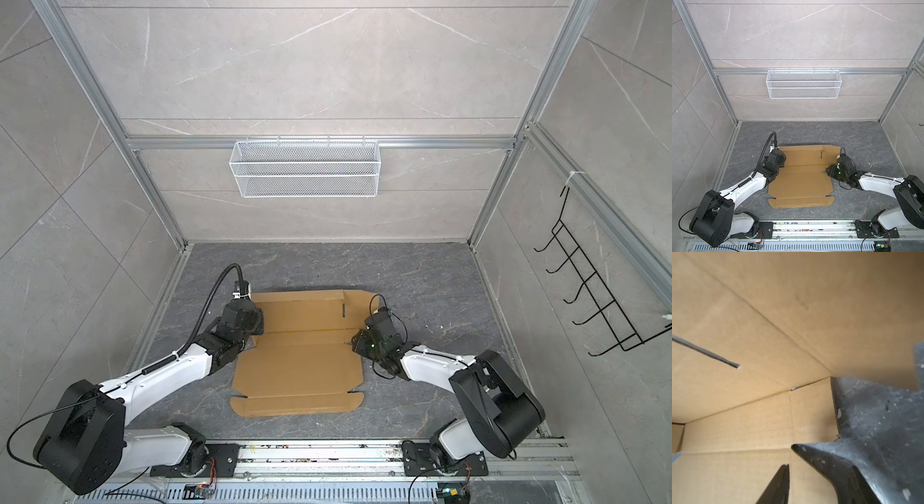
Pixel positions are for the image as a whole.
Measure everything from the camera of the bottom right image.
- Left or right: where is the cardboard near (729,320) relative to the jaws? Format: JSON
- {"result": "left"}
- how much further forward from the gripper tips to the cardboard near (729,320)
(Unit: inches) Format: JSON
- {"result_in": 0.2}
